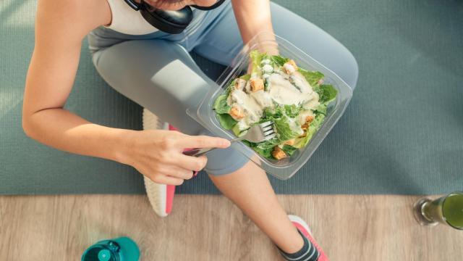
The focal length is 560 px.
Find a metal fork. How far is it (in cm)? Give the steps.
Pixel: (249, 136)
Opposite edges: (184, 154), (273, 128)
Size in the image = sqrt((273 - 184)**2 + (154 - 128)**2) = 93 px
Physical size ~ 14.8 cm
Depth = focal length * physical size / size in the image = 560 * 14.8 / 93 = 89.1 cm
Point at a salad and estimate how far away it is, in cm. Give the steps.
Pixel: (275, 103)
Opposite edges: (213, 104), (335, 97)
Size in the image = sqrt((335 - 213)**2 + (104 - 97)**2) = 122 px
Physical size ~ 19.6 cm
Depth = focal length * physical size / size in the image = 560 * 19.6 / 122 = 90.0 cm
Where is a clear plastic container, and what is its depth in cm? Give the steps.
Pixel: (241, 69)
Opposite edges: (207, 94), (341, 114)
Size in the image = sqrt((341 - 207)**2 + (114 - 94)**2) = 135 px
Physical size ~ 23.6 cm
Depth = focal length * physical size / size in the image = 560 * 23.6 / 135 = 97.9 cm
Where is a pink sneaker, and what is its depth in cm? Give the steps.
Pixel: (153, 188)
Opposite edges: (151, 112), (162, 216)
Size in the image = sqrt((162 - 151)**2 + (216 - 112)**2) = 105 px
Physical size ~ 22.1 cm
Depth = focal length * physical size / size in the image = 560 * 22.1 / 105 = 117.9 cm
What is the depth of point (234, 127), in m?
0.916
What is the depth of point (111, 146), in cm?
85.5
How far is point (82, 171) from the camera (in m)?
1.243
